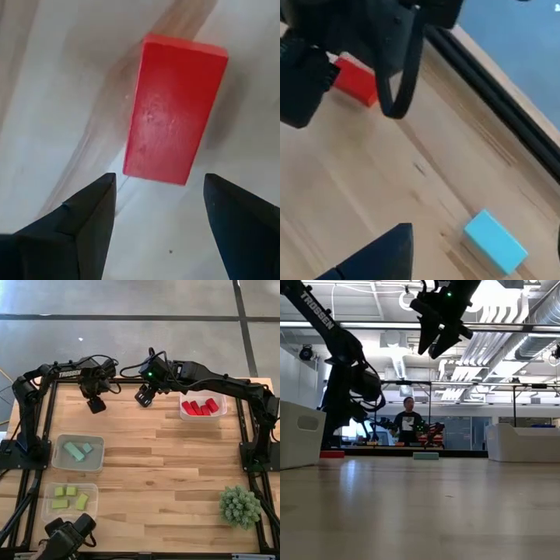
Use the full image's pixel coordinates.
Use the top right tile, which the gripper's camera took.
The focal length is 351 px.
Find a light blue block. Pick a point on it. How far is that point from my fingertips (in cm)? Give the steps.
Where the fingertips would meet: at (490, 235), depth ~ 10.9 cm
Light blue block: at (493, 240), depth ~ 33.4 cm
Forward = object depth - fingertip depth = 33.4 - 10.9 = 22.5 cm
Right of the fingertips ~ 2.5 cm
Down from the fingertips ~ 4.4 cm
Straight-line distance = sqrt(forward**2 + right**2 + down**2) = sqrt(22.5**2 + 2.5**2 + 4.4**2) = 23.1 cm
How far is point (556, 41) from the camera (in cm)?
154.4
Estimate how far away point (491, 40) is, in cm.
151.7
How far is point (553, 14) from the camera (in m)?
1.594
